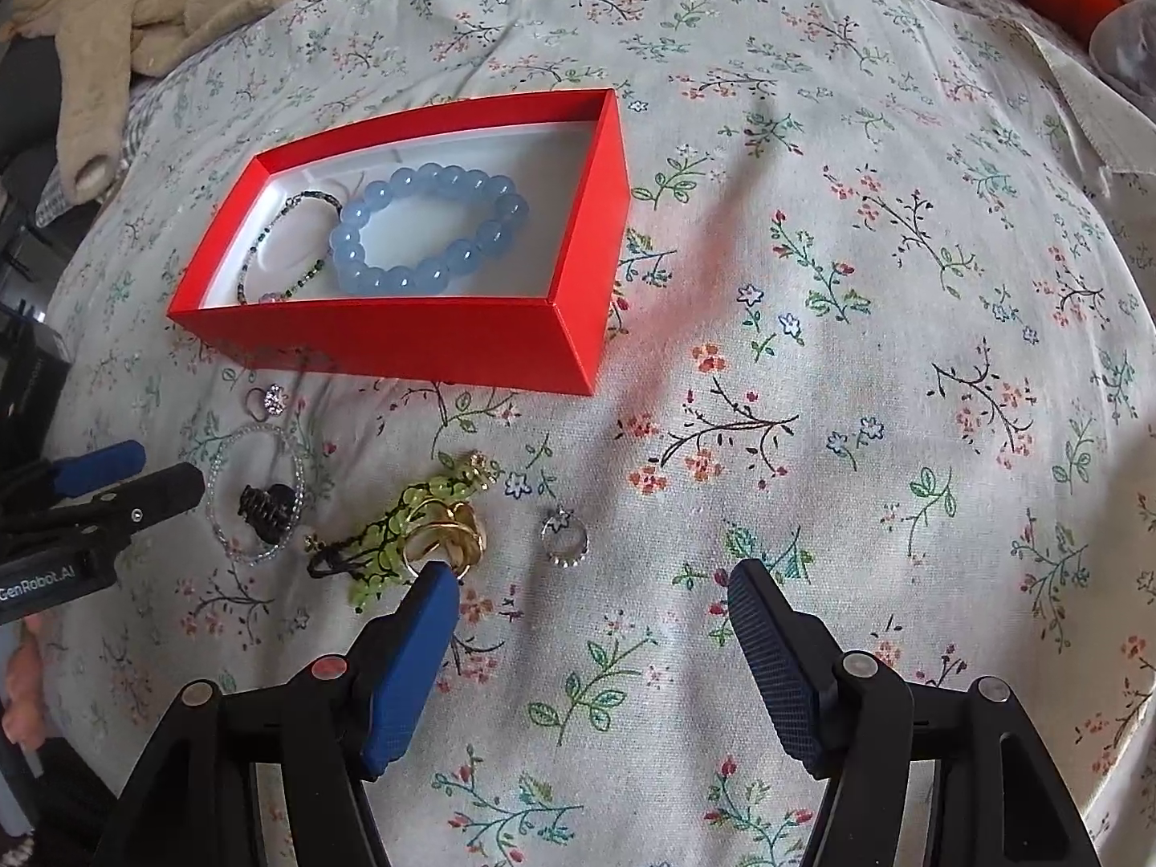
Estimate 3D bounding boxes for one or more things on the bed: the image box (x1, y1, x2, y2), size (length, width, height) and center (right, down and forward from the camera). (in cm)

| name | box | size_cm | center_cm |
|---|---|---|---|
| red box | [168, 90, 629, 395] | [18.9, 10.0, 5.5] | [-8.0, -7.5, 16.8] |

